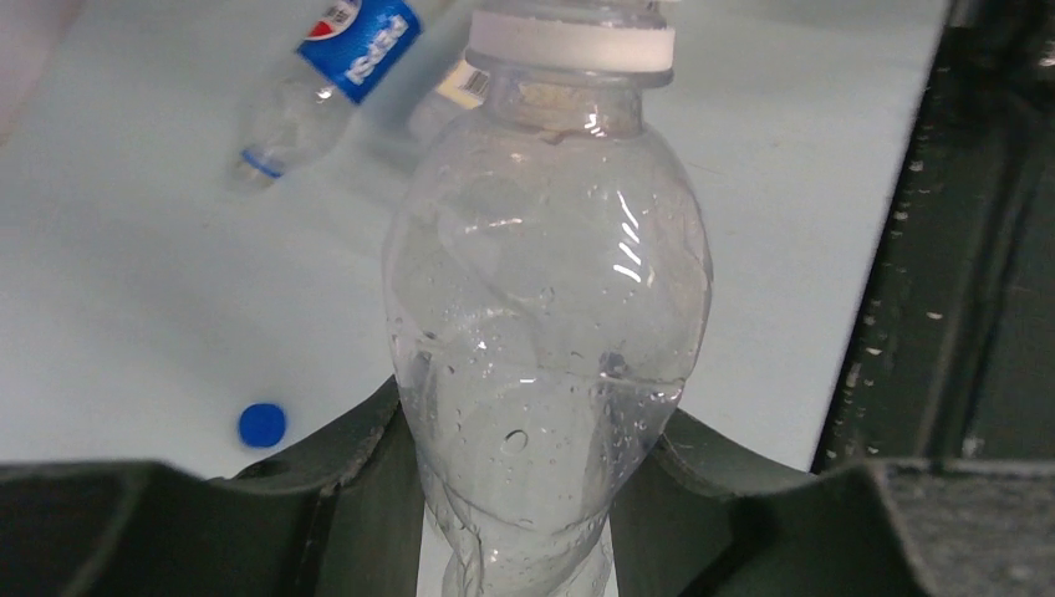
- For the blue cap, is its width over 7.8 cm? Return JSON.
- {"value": false}
